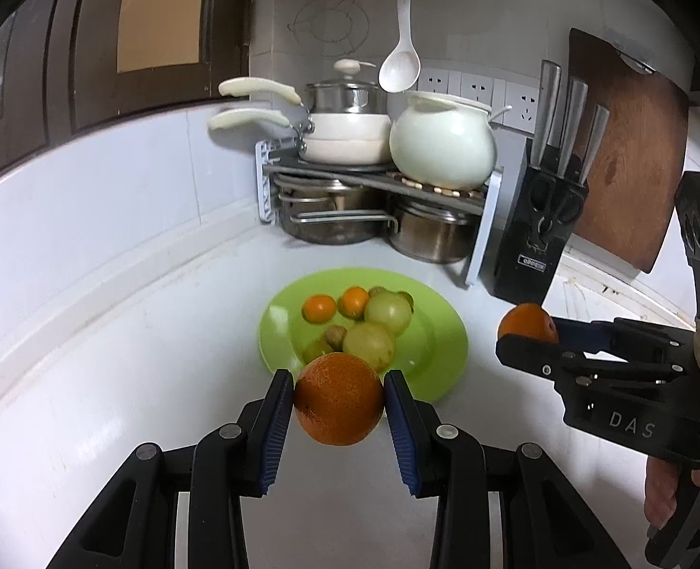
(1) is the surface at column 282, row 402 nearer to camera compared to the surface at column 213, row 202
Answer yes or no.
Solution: Yes
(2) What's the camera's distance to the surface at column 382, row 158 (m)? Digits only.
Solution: 0.428
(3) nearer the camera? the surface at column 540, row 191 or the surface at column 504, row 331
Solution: surface at column 504, row 331
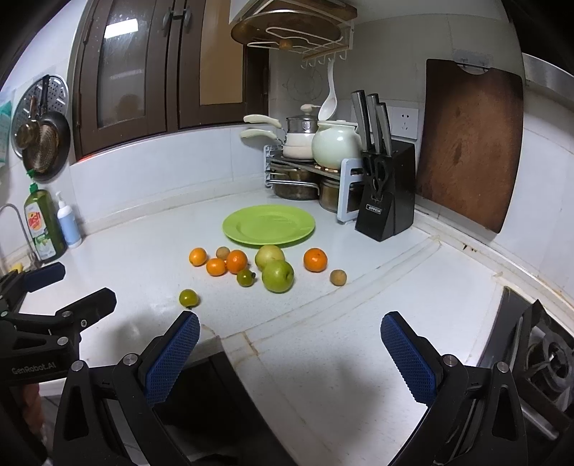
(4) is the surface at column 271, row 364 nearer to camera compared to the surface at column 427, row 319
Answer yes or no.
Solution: Yes
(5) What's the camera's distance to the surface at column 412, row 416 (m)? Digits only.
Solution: 0.159
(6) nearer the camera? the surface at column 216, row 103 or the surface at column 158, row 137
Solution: surface at column 158, row 137
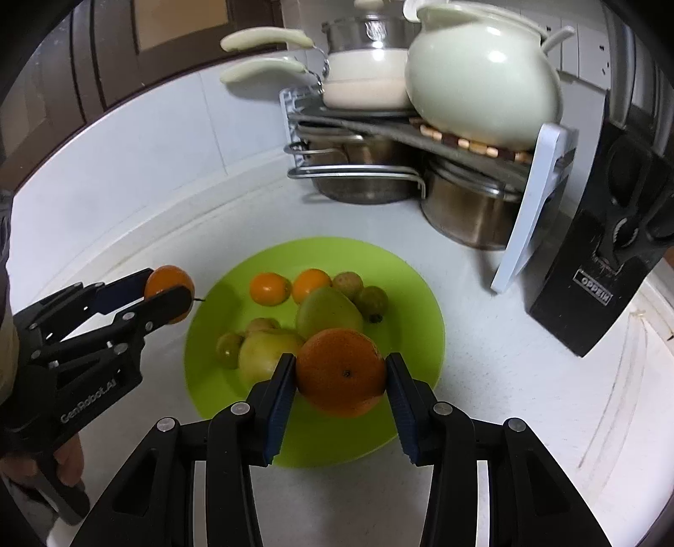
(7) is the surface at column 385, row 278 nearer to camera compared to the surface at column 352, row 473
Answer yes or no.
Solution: No
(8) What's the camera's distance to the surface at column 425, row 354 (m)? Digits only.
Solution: 0.179
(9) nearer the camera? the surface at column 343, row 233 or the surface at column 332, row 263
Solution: surface at column 332, row 263
